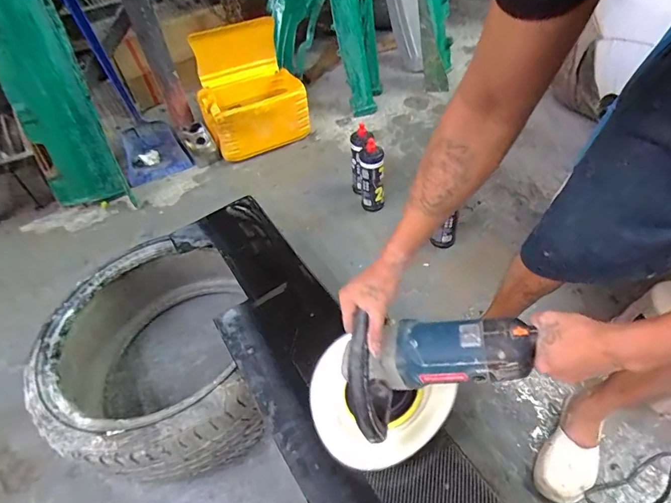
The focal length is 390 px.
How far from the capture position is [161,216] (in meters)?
1.56

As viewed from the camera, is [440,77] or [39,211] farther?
[440,77]

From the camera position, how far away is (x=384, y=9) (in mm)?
2186

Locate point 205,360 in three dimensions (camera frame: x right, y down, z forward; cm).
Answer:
(-36.5, 31.0, 112.2)

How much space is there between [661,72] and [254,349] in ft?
2.58

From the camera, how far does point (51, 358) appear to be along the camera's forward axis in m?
0.91

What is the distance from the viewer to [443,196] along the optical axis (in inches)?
17.84

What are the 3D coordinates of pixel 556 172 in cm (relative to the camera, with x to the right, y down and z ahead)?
(81.3, -28.9, 141.8)

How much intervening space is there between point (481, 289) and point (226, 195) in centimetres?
106.4

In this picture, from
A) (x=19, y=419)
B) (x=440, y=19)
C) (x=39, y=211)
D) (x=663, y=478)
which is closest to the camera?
(x=663, y=478)

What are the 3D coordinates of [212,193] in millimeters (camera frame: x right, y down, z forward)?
(-479, -224, 1593)

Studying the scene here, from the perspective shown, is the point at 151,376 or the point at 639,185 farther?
the point at 151,376

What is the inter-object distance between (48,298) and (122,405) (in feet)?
2.25

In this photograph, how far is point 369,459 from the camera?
0.60 m

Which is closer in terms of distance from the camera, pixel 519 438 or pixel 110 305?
pixel 519 438

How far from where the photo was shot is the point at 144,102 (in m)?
2.55

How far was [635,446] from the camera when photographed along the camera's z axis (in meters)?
0.83

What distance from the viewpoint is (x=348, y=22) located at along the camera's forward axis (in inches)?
62.78

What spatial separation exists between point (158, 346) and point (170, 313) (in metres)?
0.11

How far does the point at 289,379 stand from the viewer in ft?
2.55

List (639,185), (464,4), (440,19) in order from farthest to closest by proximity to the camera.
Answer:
(464,4) > (440,19) > (639,185)

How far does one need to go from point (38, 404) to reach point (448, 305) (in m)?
1.24

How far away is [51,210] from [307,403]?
1570 millimetres
